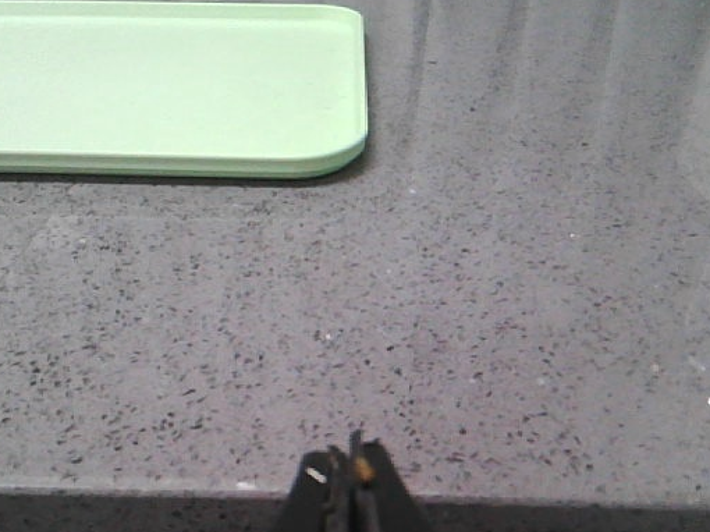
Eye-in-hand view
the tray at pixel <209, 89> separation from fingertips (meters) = 0.33
